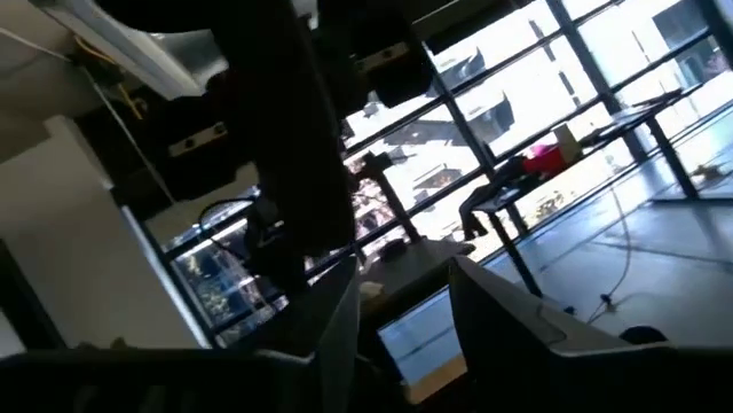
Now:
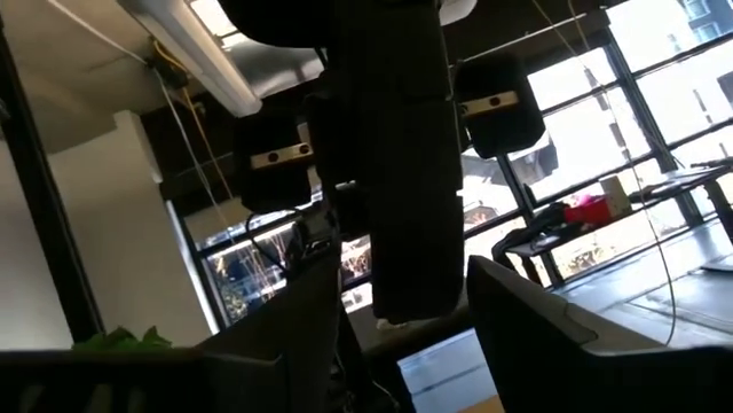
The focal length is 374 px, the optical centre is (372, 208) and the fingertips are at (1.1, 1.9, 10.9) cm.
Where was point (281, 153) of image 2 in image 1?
[197, 137]
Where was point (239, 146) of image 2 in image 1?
[154, 137]
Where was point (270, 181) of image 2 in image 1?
[192, 166]
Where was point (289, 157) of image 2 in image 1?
[205, 140]
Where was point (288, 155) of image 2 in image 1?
[204, 138]
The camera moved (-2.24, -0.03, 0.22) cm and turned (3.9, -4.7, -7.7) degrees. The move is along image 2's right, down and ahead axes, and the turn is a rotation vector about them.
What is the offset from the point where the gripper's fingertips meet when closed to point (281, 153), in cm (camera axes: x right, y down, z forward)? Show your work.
Match in image 1: (197, 137)
Lens distortion: small
Without the rotation = (197, 137) rotated by (-3.9, 4.7, 7.7) degrees = (244, 145)
Shift in x = 244 − 281 = -37 px
Pixels from centre = 244 − 372 = -128 px
Depth = (focal length × move right − pixels from centre × move ahead) / shift = (374 × (-2.24) − (-128) × 0.22) / (-37) = (-837.76 − (-28.16)) / (-37) = -809.6 / (-37) = 21.9 cm
Right of the camera = (x − centre x) × depth / focal length = (281 − 372) × 21.9 / 374 = -5.3 cm
Down from the camera = (y − centre y) × depth / focal length = (153 − 208) × 21.9 / 374 = -3.2 cm
Offset = (right, down, depth) − fingertips = (-5.3, -3.2, 21.9) − (1.1, 1.9, 10.9) = (-6.4, -5.1, 11.0) cm
Would closing now pinch that exact spot? no
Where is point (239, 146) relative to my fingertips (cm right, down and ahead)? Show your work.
Match in image 1: (154, 137)
Lens distortion: small
Without the rotation = (154, 137) rotated by (-3.9, 4.7, 7.7) degrees = (205, 140)
Shift in x = 205 − 239 = -34 px
Pixels from centre = 205 − 372 = -167 px
Depth = (focal length × move right − pixels from centre × move ahead) / shift = (374 × (-2.24) − (-167) × 0.22) / (-34) = (-837.76 − (-36.74)) / (-34) = -801.02 / (-34) = 23.6 cm
Right of the camera = (x − centre x) × depth / focal length = (239 − 372) × 23.6 / 374 = -8.4 cm
Down from the camera = (y − centre y) × depth / focal length = (146 − 208) × 23.6 / 374 = -3.9 cm
Offset = (right, down, depth) − fingertips = (-8.4, -3.9, 23.6) − (1.1, 1.9, 10.9) = (-9.5, -5.8, 12.7) cm
Would closing now pinch that exact spot? no
